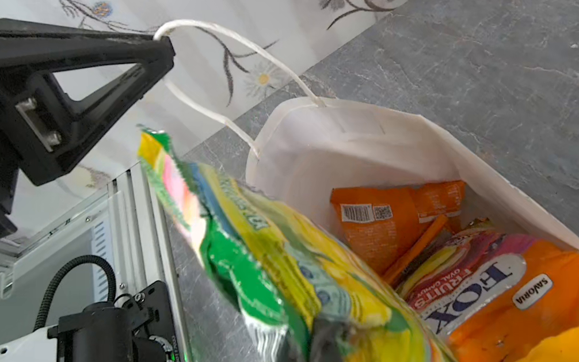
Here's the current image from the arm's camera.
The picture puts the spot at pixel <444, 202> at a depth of 35.4 cm.
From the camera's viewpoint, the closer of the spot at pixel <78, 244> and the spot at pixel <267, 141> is the spot at pixel <267, 141>.
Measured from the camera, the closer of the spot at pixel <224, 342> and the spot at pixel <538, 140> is the spot at pixel <538, 140>.
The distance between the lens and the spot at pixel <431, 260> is 31.5 cm.
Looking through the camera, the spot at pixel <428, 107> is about 50.9 cm away.
